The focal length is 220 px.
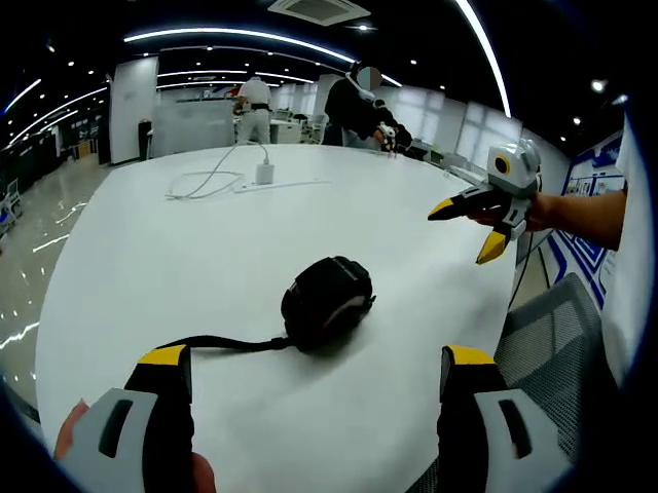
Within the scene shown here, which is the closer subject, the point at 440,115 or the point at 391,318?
the point at 391,318

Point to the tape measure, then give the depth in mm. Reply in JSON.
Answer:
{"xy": [325, 301], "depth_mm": 165}

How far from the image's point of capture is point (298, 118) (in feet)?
15.458

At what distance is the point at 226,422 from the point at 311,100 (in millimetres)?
6945

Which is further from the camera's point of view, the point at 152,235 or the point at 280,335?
the point at 152,235

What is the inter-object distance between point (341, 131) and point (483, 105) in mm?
4843

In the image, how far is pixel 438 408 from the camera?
15.5cm

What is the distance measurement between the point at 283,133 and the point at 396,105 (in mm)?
4014

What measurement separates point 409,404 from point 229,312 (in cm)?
21.3

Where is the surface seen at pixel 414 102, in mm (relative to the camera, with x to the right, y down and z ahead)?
(2450, -3966, 4473)

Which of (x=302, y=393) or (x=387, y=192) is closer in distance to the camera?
(x=302, y=393)

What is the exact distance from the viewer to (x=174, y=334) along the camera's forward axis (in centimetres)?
17.7

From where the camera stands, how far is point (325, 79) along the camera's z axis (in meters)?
4.908

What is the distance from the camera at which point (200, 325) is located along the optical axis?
0.197 m

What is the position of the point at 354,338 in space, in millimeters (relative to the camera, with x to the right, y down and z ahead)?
(33, 97, 222)

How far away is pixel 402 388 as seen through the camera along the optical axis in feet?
0.577

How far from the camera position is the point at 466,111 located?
3626 mm

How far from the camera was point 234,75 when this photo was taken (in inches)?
168.63
